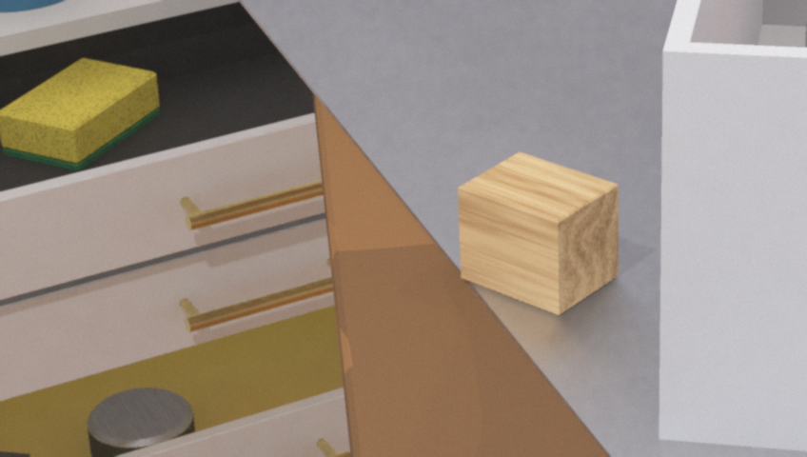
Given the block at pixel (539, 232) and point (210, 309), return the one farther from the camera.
Point (210, 309).
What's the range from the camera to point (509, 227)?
Roughly 71.6 cm.
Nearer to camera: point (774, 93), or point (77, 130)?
Point (774, 93).
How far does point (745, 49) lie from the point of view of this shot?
Roughly 59.7 cm.
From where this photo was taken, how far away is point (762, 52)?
Roughly 59.4 cm.
